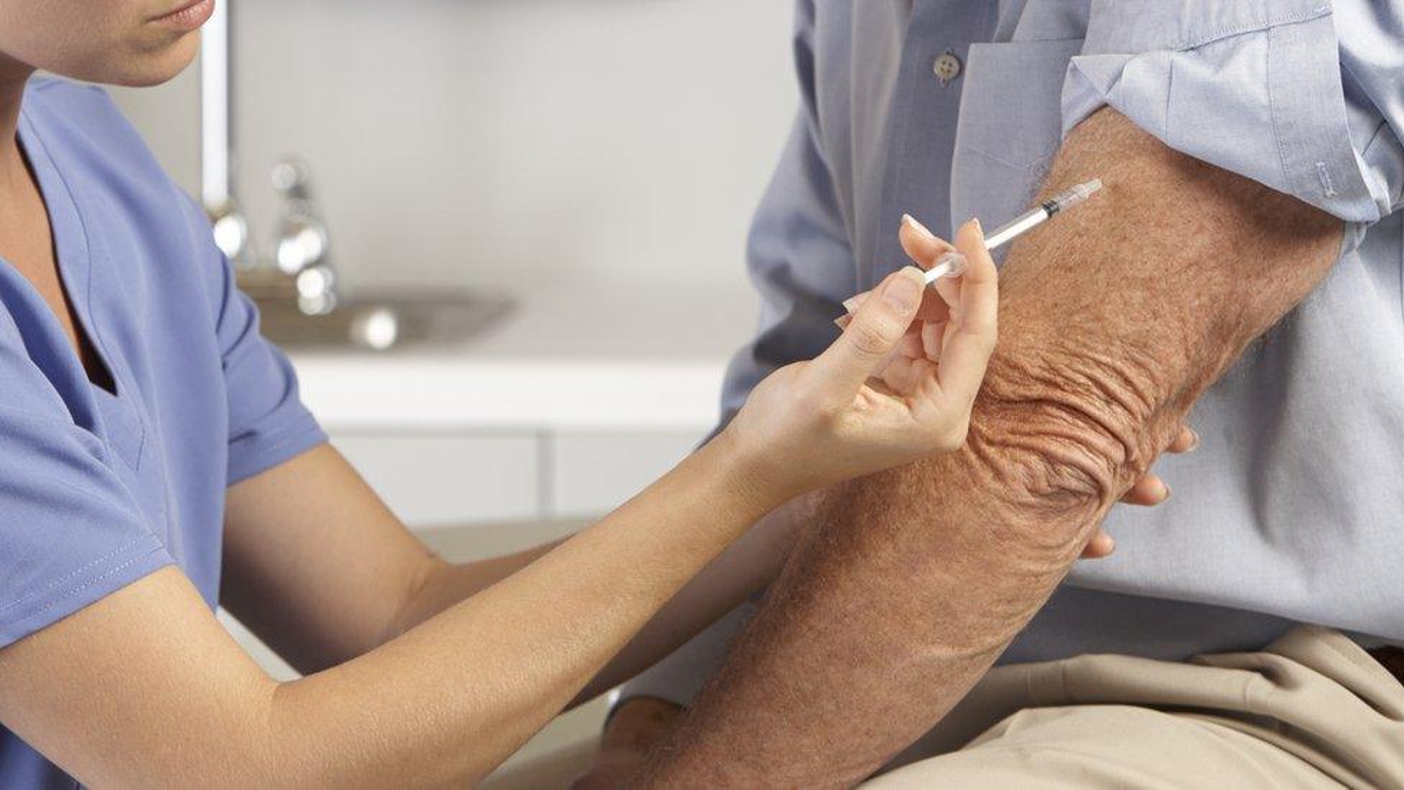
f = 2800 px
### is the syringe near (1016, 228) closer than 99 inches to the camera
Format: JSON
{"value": true}

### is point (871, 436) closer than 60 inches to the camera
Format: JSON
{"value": true}

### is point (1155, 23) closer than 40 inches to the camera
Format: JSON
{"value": false}

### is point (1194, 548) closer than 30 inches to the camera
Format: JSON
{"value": false}

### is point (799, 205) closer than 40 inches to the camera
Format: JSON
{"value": false}

